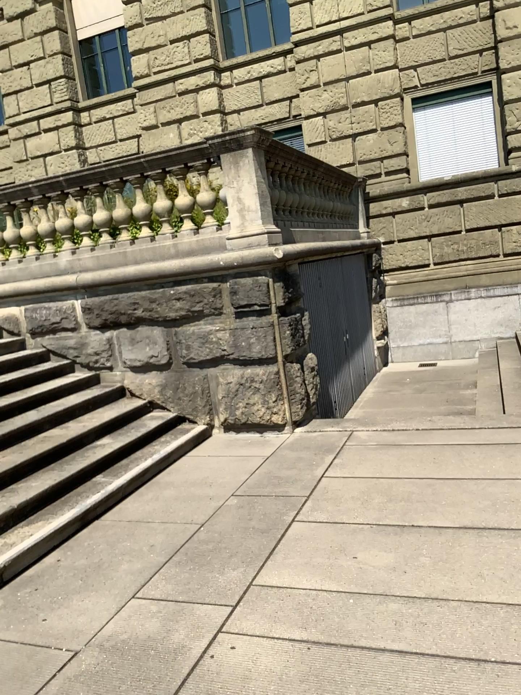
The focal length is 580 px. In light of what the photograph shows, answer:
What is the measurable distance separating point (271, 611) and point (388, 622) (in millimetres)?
542

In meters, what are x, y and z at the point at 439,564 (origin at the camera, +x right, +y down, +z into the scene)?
(0.91, 1.14, 2.93)

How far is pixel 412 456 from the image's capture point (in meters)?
4.56

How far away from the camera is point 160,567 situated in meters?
3.29

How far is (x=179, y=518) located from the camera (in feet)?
12.9

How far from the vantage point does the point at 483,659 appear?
7.28 feet

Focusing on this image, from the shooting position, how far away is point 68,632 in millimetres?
2783

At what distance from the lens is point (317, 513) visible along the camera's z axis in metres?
3.74

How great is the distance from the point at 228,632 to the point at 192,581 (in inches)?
20.9

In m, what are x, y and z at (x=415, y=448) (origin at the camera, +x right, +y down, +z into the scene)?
(1.27, 0.88, 4.74)

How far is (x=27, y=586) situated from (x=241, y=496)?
4.92 ft

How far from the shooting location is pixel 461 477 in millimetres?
4008

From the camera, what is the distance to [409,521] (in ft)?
11.3

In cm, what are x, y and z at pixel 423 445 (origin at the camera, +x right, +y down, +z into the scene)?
(135, 87, 477)

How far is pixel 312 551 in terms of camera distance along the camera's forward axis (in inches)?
128
